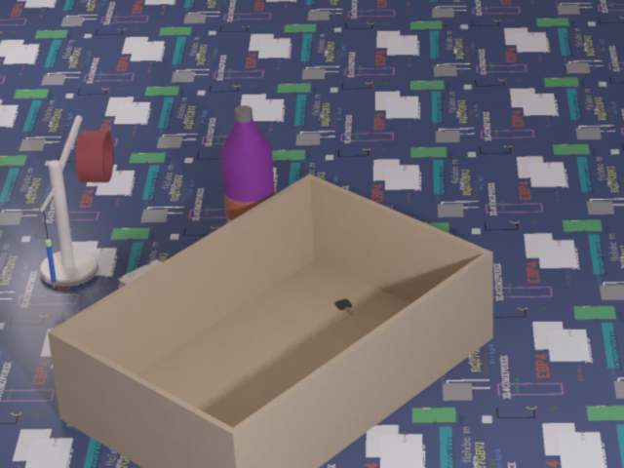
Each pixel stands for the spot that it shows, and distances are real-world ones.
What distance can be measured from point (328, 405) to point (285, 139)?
99.6 cm

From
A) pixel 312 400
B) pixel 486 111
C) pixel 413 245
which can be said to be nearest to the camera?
pixel 312 400

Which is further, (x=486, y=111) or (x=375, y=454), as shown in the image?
(x=486, y=111)

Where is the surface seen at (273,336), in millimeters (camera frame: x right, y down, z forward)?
(-64, 172, 3219)

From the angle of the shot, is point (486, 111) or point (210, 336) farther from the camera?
point (486, 111)

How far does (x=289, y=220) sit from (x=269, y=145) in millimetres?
136

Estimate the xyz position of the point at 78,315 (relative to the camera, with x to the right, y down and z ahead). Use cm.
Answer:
(-36.4, 12.7, 300.5)

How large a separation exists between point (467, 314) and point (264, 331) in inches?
13.97

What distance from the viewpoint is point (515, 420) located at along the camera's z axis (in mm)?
3005

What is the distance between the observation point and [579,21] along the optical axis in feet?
13.63

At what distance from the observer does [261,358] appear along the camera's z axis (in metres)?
3.17

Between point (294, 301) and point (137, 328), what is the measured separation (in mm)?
317

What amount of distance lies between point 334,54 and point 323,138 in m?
0.36

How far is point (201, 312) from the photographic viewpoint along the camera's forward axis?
322.3 centimetres

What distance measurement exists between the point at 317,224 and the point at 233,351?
307mm

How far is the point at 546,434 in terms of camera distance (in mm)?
2973

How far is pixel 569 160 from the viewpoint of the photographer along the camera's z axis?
3.67 metres

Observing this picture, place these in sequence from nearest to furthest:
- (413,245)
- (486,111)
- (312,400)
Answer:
(312,400), (413,245), (486,111)

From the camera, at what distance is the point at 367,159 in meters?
3.70

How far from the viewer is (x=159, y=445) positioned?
2.89m

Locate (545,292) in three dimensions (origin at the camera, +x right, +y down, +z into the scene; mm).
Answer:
(399, 101, 3296)

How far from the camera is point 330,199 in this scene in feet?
10.86

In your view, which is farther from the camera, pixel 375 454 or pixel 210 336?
pixel 210 336
